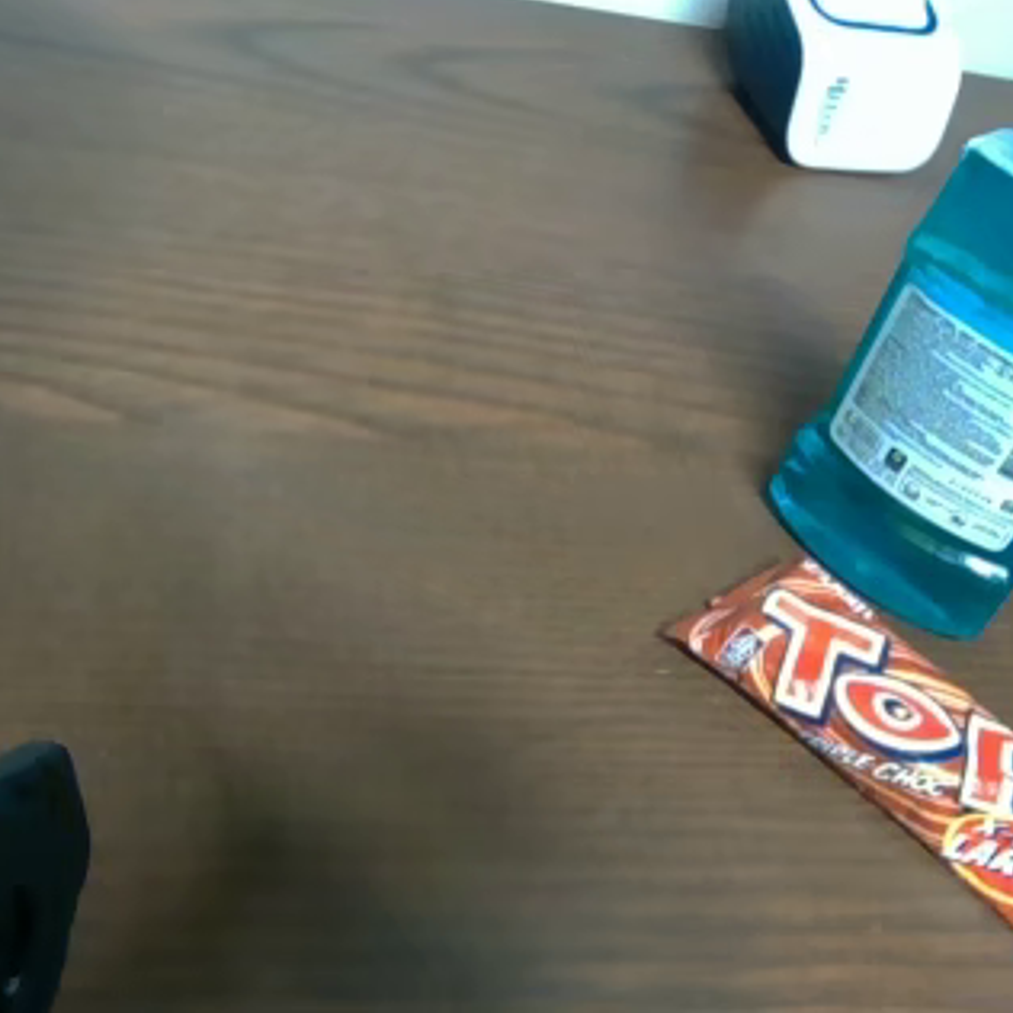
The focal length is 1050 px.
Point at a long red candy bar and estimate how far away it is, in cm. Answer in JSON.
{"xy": [790, 639], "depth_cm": 28.3}
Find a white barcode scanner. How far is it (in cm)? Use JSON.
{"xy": [841, 40], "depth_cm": 46.6}
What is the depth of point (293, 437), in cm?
31.2
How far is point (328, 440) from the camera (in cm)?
31.4
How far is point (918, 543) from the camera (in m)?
0.290
